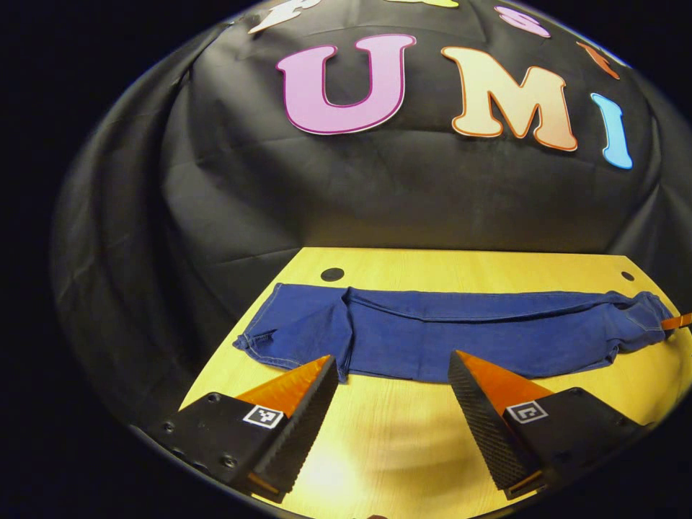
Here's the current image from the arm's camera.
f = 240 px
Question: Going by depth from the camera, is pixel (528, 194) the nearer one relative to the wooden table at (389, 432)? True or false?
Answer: false

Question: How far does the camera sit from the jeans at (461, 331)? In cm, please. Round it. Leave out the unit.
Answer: 31

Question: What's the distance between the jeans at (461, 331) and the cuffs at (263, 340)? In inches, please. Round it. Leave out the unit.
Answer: 12

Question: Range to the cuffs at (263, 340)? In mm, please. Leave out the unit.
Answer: 339

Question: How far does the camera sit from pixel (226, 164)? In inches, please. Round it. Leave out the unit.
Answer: 21

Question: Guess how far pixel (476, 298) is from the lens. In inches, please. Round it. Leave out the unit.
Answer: 14

